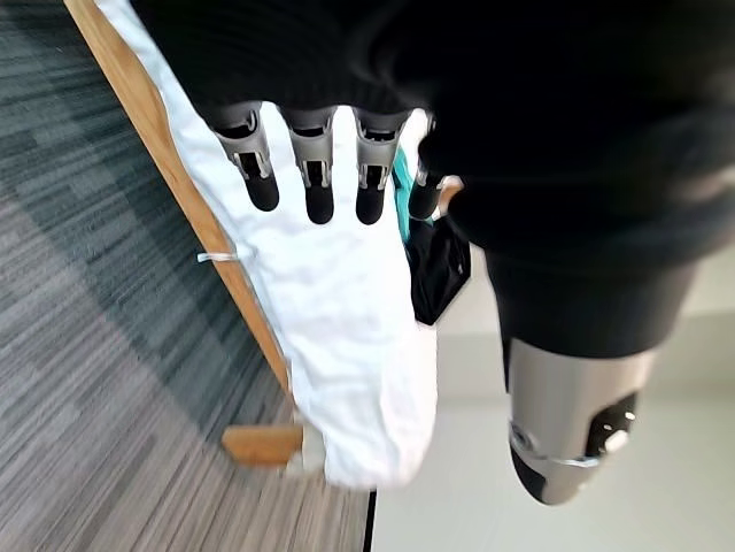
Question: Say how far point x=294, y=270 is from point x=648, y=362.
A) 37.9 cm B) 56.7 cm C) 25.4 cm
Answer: B

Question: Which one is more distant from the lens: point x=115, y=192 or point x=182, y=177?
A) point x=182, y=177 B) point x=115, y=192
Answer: B

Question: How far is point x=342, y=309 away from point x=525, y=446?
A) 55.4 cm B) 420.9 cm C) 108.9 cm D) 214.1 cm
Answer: A

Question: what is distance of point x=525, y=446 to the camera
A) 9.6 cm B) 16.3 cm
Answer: A

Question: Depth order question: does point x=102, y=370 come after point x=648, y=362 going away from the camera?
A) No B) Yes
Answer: B

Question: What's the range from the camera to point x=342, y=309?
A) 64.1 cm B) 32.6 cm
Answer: A

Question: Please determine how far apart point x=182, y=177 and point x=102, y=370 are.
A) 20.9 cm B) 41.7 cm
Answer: B

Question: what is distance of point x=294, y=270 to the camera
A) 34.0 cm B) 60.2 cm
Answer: B

